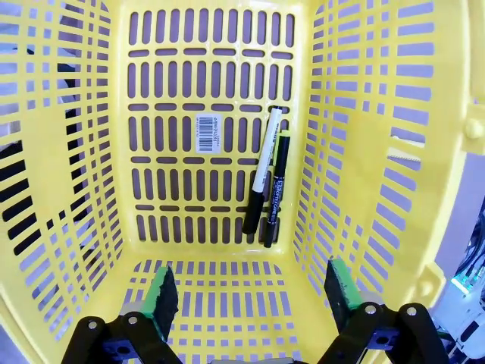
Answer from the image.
- Determine the length of the barcode sticker. Use millimetres.
- 39 millimetres.
- The barcode sticker less wide than 12 millimetres? Write 1 for yes and 0 for no.
- 0
- i need the depth for the thin black pen
Use millimetres.
- 289 millimetres.
